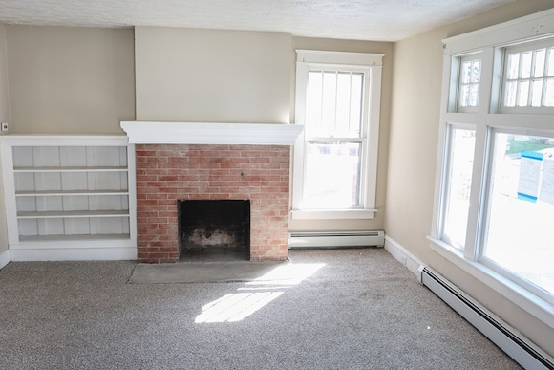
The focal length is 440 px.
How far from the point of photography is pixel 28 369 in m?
2.96

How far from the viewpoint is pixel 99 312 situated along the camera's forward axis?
3.83 m

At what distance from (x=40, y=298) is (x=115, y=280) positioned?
702mm

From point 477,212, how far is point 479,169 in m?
0.36

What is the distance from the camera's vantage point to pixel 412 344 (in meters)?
3.38

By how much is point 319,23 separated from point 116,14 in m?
1.97

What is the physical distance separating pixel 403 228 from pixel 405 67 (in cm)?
189

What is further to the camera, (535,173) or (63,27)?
(63,27)

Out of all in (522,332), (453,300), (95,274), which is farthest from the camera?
(95,274)

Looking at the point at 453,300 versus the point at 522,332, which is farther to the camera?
the point at 453,300

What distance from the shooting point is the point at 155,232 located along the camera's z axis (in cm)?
509

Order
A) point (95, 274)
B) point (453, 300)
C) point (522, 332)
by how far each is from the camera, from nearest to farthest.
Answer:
point (522, 332), point (453, 300), point (95, 274)

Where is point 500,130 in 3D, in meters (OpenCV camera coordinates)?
(1.77, -0.43, 3.51)

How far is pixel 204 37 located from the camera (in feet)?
16.1

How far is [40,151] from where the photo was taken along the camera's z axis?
513cm

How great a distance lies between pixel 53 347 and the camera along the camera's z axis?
128 inches

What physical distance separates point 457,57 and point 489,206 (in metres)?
1.43

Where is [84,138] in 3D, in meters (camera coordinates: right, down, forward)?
(-2.13, -0.52, 4.94)

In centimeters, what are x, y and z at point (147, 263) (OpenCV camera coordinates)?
(-149, 90, 510)

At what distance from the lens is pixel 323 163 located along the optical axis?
5.64 meters

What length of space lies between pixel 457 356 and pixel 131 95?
14.1 ft

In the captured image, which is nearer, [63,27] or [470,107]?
[470,107]

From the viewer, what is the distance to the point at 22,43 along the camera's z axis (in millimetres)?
4991
